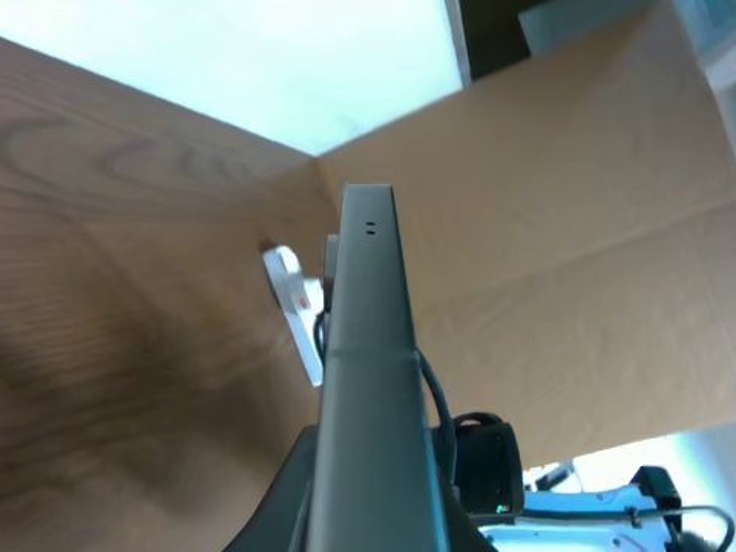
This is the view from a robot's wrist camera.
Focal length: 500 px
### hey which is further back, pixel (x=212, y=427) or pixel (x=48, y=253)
Pixel (x=212, y=427), by depth.

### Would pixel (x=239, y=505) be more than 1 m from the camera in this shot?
no

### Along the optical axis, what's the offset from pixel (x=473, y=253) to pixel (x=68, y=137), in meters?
Depth difference is -0.620 m.

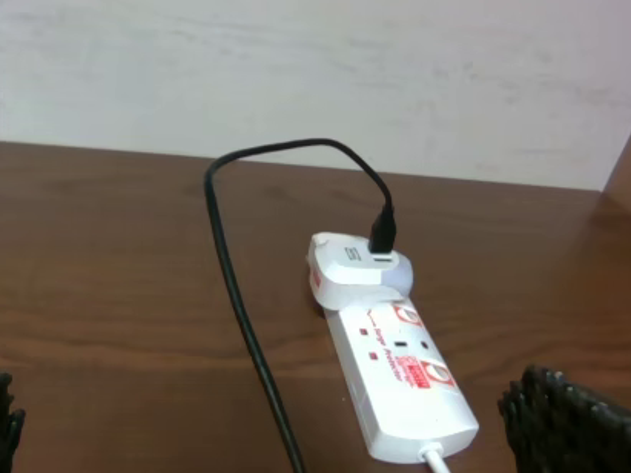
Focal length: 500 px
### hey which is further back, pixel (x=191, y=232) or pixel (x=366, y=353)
Pixel (x=191, y=232), by depth.

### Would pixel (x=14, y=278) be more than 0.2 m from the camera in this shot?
yes

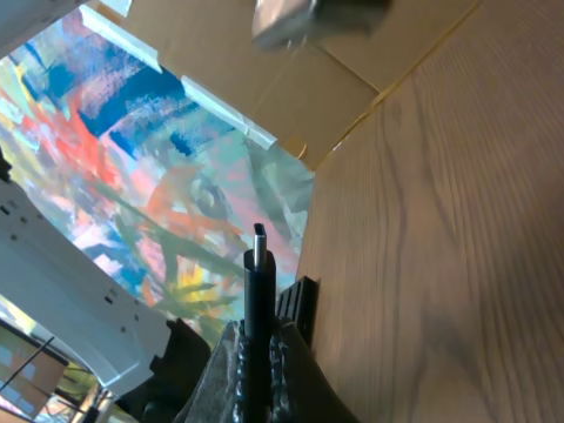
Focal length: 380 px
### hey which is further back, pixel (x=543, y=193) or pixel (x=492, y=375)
Pixel (x=543, y=193), by depth.

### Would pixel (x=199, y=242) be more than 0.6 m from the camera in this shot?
yes

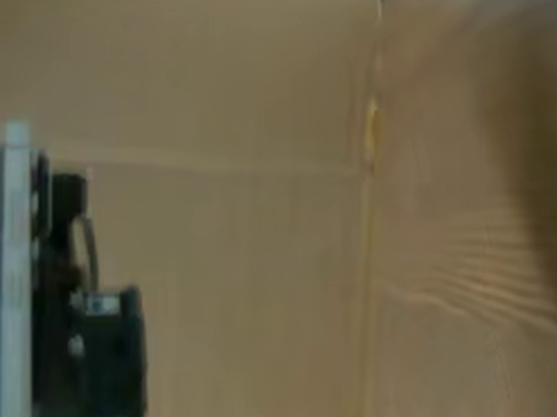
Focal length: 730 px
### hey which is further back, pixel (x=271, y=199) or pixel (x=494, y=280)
Pixel (x=271, y=199), by depth.

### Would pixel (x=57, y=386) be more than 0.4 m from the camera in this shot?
no

